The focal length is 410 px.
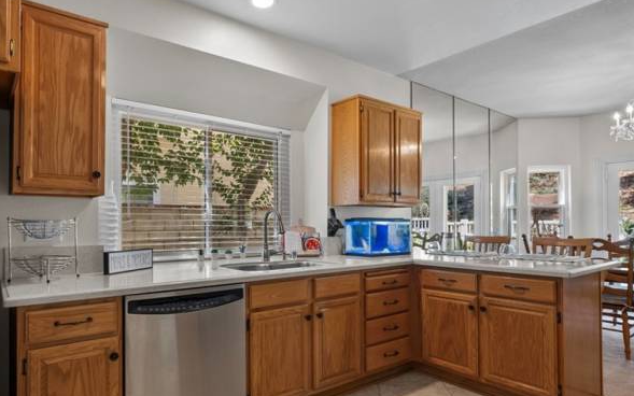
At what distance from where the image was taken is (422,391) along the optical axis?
2.81 meters

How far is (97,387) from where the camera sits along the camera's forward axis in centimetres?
161

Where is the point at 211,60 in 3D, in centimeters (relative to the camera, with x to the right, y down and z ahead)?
(-73, -93, 280)

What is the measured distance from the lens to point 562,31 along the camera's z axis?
136 inches

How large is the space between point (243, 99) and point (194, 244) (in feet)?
3.83

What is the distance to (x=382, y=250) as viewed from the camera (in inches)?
135

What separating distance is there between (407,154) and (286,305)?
1.98 metres

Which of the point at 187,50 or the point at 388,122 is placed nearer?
the point at 187,50

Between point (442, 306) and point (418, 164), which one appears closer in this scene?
point (442, 306)

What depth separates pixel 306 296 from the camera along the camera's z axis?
8.07ft

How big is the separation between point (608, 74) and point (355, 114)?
2.78 metres

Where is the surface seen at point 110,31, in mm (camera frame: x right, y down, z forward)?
(-1209, -968, 2344)

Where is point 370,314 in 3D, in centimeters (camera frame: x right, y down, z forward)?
(36, 81, 284)

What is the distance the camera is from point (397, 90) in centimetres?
421

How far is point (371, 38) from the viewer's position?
3.34m

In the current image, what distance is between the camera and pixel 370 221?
3.41 m

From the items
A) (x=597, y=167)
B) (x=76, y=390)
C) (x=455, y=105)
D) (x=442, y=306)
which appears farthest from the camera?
(x=597, y=167)

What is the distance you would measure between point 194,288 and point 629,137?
15.5 feet

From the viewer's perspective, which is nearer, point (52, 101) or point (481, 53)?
point (52, 101)

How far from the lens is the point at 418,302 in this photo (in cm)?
313

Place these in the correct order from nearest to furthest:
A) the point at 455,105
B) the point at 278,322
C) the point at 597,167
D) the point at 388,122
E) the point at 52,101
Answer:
the point at 52,101 < the point at 278,322 < the point at 388,122 < the point at 455,105 < the point at 597,167

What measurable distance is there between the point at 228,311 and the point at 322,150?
1.84 meters

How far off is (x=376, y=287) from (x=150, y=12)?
7.53 feet
